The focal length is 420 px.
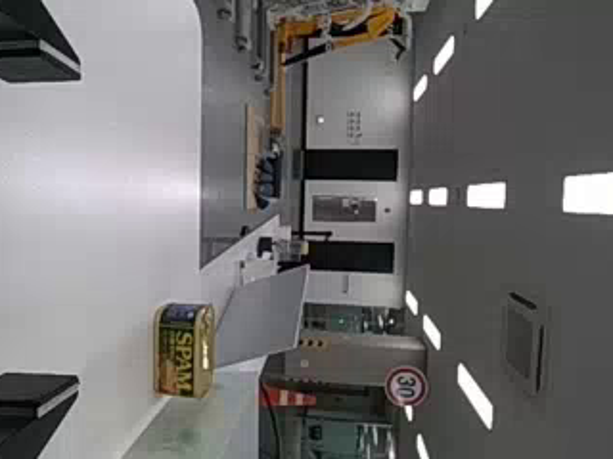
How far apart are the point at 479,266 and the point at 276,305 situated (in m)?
4.803

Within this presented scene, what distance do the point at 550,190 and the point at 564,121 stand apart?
567 millimetres

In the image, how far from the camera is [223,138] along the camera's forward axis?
393.7cm

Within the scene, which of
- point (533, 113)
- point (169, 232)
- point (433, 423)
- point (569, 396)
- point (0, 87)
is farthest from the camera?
point (433, 423)

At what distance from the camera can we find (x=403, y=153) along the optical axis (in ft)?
33.333

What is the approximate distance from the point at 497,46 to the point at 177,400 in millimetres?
5591

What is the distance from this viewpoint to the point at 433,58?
26.771 ft

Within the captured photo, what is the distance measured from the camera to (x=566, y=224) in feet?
11.088

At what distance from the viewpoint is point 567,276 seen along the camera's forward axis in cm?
330.4

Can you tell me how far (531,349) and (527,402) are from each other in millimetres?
511

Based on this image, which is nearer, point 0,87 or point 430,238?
point 0,87

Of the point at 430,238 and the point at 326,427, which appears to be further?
the point at 326,427

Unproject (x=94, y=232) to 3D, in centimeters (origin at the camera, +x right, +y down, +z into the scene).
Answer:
(-17.4, 0.2, 32.9)

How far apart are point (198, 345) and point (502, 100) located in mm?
5156

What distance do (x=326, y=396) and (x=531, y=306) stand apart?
8021 mm

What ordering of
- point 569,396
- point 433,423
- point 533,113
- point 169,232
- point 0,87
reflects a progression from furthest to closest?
point 433,423 > point 533,113 > point 569,396 > point 169,232 > point 0,87

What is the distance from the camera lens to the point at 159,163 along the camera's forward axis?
44.9 cm

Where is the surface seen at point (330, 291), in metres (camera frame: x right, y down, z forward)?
(0.593, 1.597, 10.721)

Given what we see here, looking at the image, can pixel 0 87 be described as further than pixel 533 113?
No

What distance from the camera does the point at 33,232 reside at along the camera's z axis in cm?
26.0

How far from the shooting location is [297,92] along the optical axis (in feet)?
33.706

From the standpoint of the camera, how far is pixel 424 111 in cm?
888.8

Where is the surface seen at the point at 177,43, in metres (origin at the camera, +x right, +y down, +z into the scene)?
(-0.159, -0.230, 0.497)
